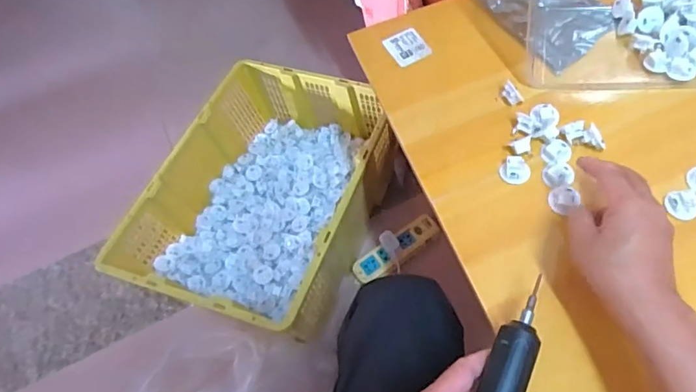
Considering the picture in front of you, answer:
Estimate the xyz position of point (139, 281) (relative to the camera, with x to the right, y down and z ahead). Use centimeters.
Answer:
(-30.7, 12.6, 85.3)

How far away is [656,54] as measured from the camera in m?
0.557

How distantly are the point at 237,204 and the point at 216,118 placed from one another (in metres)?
0.174

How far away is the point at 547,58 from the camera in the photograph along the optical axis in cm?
60.2

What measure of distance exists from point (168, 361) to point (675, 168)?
29.36 inches

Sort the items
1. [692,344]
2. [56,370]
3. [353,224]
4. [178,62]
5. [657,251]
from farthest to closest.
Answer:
[178,62]
[56,370]
[353,224]
[657,251]
[692,344]

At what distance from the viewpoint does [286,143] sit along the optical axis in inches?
44.25

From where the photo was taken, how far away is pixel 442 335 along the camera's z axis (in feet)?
1.830

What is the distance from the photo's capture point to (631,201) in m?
0.385

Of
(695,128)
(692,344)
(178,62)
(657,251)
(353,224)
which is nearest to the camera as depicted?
(692,344)

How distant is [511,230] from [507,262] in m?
0.037

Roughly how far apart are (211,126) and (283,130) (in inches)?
6.45

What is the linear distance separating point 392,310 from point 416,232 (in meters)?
0.493

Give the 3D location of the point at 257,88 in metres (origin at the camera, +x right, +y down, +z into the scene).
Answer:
(-0.188, -0.234, 1.139)

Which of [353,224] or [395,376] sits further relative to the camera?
[353,224]

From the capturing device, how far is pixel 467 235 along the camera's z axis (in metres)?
0.523

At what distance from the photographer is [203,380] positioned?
84.8cm

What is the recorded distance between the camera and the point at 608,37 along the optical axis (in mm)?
609

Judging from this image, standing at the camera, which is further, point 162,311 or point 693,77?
point 162,311

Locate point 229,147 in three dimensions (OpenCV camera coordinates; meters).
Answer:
(-0.235, -0.104, 1.105)

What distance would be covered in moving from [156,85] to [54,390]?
3.123ft

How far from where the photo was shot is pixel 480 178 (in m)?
0.553

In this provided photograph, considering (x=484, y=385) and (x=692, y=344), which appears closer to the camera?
(x=692, y=344)
